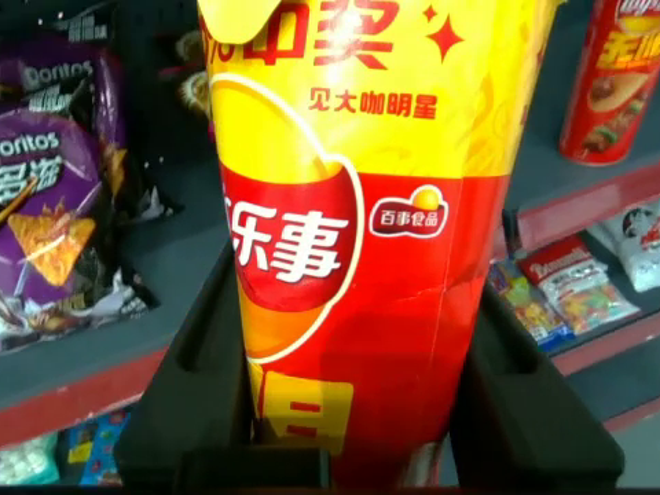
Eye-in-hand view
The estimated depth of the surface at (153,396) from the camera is 6.9 cm.
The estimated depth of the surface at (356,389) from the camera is 7.1 cm.
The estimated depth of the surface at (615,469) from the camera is 6.2 cm.
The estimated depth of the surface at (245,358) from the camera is 7.8 cm.
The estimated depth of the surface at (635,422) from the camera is 100.1 cm.
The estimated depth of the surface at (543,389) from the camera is 7.3 cm.
